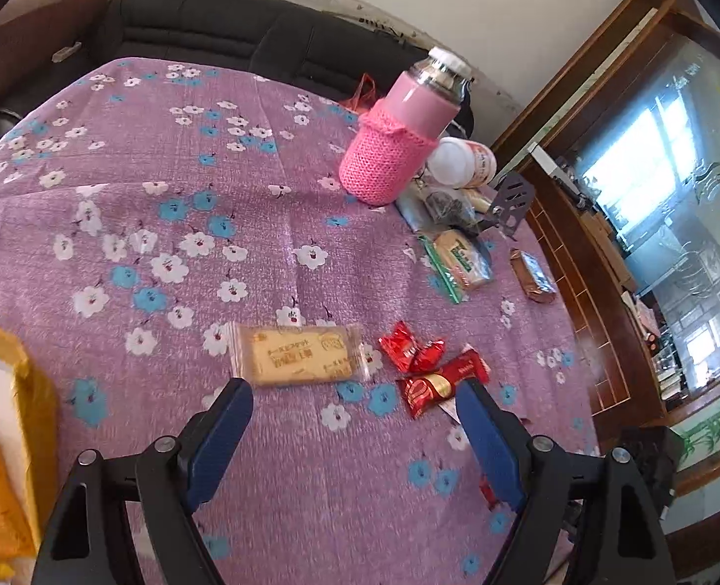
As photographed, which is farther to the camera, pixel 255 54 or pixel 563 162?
pixel 563 162

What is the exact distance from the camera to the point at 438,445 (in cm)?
21.1

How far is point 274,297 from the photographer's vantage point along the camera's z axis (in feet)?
0.679

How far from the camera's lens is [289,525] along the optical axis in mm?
132

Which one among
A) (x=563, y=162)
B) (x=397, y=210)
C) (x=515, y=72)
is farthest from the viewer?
(x=515, y=72)

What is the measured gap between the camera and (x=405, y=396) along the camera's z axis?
0.220m

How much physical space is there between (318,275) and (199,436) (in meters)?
0.169

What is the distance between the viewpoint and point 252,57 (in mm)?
856

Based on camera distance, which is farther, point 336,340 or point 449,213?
point 449,213

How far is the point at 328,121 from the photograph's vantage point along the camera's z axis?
39.6 cm

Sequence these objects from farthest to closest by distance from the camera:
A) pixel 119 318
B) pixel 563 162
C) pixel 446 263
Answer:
pixel 563 162 > pixel 446 263 > pixel 119 318

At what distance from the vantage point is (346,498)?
0.517 ft

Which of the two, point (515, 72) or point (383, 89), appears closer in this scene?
point (383, 89)

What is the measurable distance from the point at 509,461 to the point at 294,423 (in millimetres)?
135

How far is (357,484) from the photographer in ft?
0.545

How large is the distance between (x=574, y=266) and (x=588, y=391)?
1.424ft

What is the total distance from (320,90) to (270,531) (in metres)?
1.302

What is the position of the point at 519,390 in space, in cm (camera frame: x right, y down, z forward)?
(17.4, 10.5, 28.6)

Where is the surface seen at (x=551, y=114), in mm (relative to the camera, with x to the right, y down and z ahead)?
(987, -915, 1130)

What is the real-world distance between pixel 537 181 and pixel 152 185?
4.487 feet

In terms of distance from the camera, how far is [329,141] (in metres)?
0.369

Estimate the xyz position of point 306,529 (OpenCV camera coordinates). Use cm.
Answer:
(-3.0, 13.7, 13.5)

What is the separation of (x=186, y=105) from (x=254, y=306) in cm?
29.7
